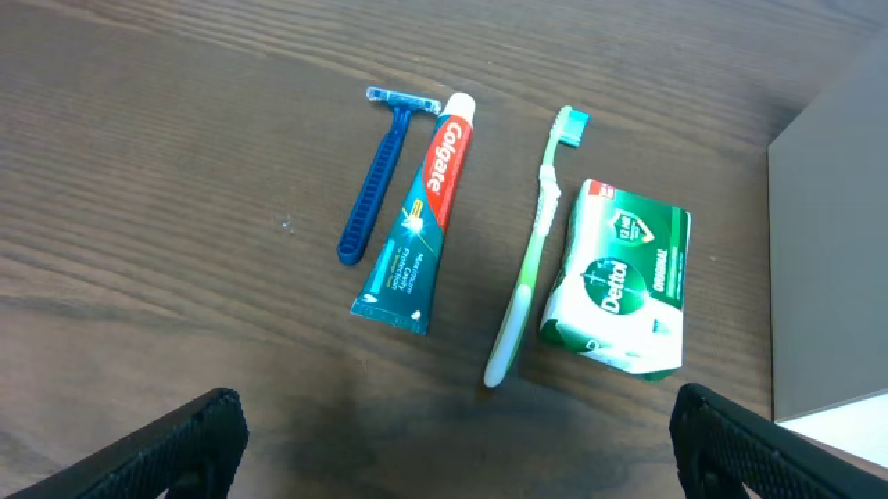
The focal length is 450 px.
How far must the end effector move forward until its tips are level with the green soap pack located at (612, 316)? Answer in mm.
About 85 mm.
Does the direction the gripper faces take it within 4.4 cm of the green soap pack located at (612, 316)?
no
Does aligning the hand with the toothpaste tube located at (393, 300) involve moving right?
no
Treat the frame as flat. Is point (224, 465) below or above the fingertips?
Point (224, 465) appears below the fingertips in the frame.
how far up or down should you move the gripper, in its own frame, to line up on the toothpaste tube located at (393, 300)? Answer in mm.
Move 37 mm down.
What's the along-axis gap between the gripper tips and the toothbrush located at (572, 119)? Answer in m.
It's 0.215 m.
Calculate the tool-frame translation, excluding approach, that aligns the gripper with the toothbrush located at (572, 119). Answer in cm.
Move the gripper 7.7 cm right and 2.3 cm up.
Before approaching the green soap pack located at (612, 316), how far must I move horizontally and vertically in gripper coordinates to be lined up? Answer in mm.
It's 69 mm right and 34 mm down.
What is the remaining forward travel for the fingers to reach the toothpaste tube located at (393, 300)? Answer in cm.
10.2 cm or so.
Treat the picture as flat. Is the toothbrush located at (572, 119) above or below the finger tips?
The toothbrush located at (572, 119) appears above the finger tips in the picture.
